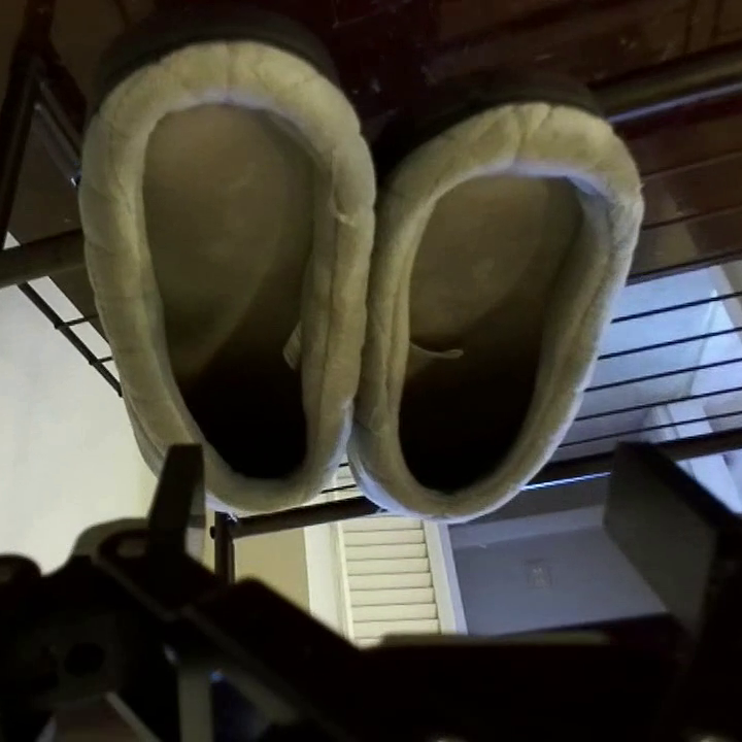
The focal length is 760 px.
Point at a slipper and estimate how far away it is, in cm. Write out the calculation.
Location: (225, 158)
Endpoints: (86, 252), (368, 265)
Span in the image = √((368 − 86)² + (265 − 252)²) = 282 px
Actual span ≈ 8.6 cm
Distance from the camera = focal length × actual span / span in the image = 760 × 8.6 / 282 = 23.2 cm
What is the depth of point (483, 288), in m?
0.272
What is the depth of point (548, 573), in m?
2.834
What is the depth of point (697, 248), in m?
0.521
